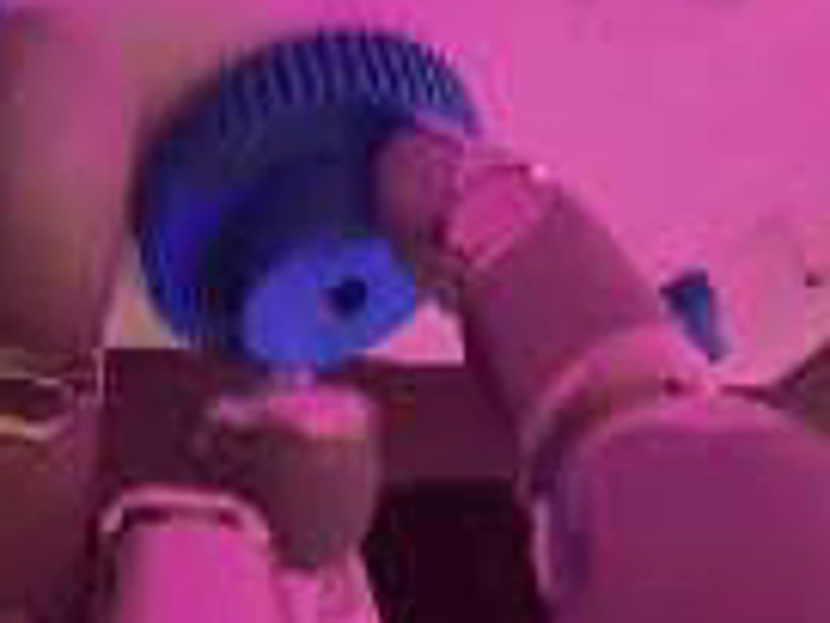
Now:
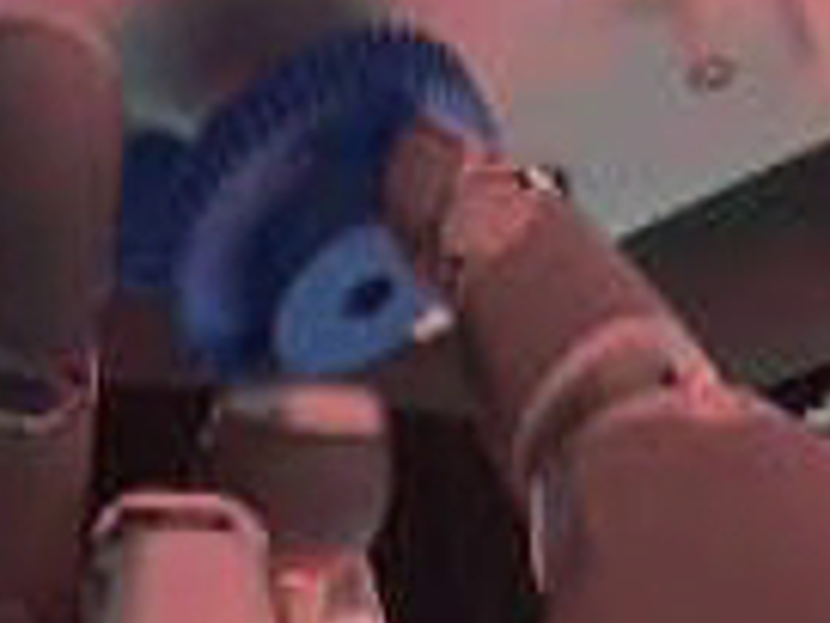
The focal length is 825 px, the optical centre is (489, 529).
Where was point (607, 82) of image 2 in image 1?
out of view
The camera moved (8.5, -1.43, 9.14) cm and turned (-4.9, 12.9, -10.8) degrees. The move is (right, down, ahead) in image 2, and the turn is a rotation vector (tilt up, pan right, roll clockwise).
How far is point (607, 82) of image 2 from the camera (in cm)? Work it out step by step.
Match in image 1: out of view, so can't triangulate
Depth by eye ≈ 17.3 cm
